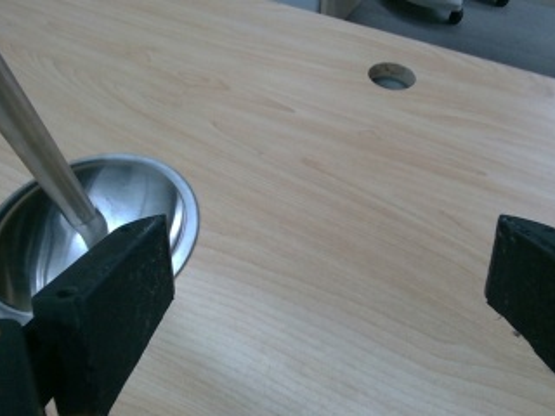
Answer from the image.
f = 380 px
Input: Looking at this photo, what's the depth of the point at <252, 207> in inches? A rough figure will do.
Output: about 11 inches
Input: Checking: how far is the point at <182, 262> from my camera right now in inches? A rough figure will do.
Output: about 10 inches
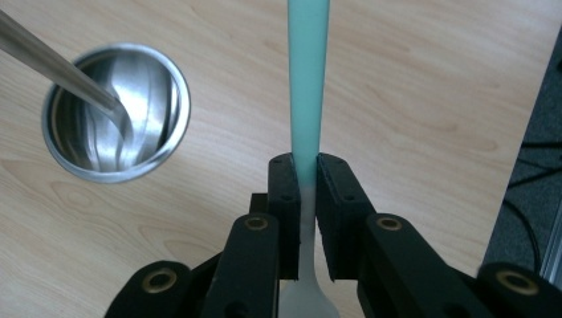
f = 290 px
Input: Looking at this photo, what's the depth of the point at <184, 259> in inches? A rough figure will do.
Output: about 10 inches
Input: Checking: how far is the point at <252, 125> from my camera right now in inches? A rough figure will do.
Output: about 11 inches
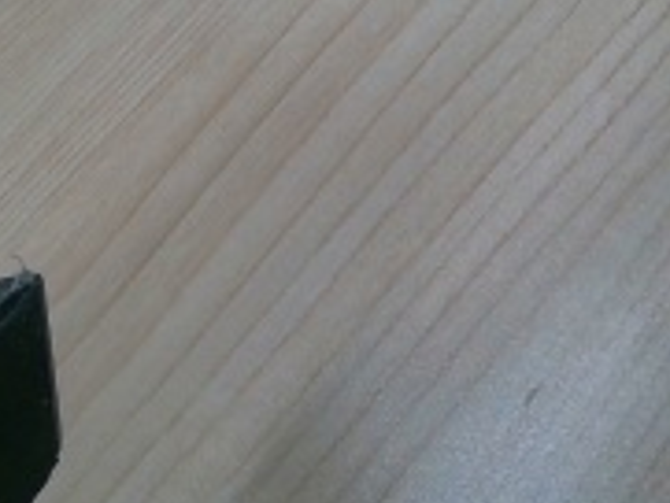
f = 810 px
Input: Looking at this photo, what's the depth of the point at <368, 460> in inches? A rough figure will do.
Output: about 5 inches
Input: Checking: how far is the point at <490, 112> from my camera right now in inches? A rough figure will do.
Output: about 6 inches
